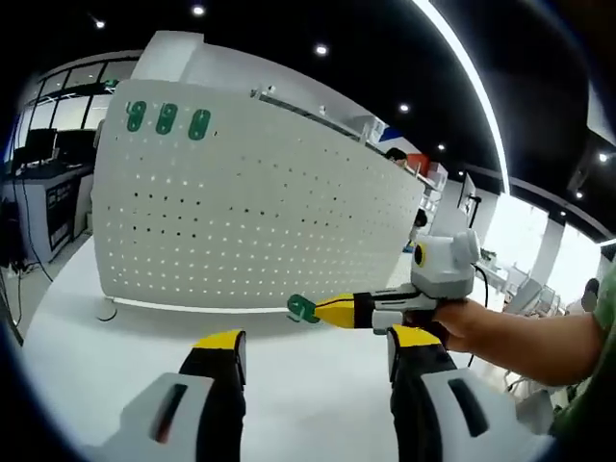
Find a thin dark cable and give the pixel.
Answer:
[105,318]

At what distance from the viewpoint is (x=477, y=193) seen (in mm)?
4343

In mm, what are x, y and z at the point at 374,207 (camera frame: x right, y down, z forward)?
(135, -62, 431)

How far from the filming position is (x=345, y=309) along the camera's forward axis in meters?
0.20

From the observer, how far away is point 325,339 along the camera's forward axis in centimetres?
36.7

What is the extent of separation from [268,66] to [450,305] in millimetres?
3094

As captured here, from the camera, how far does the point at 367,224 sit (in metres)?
0.44

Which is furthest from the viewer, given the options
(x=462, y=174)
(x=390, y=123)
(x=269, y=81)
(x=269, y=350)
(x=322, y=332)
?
(x=462, y=174)

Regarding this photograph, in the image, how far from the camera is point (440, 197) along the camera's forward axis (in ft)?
13.98

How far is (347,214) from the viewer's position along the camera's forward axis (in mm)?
401

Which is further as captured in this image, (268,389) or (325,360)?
(325,360)

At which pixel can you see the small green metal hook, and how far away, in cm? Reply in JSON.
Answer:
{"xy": [301, 308], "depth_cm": 22.4}

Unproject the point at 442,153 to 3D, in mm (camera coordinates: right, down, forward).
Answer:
(2988, -1897, 3743)

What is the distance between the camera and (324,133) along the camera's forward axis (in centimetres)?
31.1

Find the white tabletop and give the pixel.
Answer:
(125, 346)

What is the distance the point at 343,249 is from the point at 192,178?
0.32 metres

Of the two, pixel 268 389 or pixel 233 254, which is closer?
pixel 268 389

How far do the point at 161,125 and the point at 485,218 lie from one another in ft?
20.57

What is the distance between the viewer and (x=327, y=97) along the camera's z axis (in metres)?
2.61

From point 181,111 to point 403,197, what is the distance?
1.630 ft
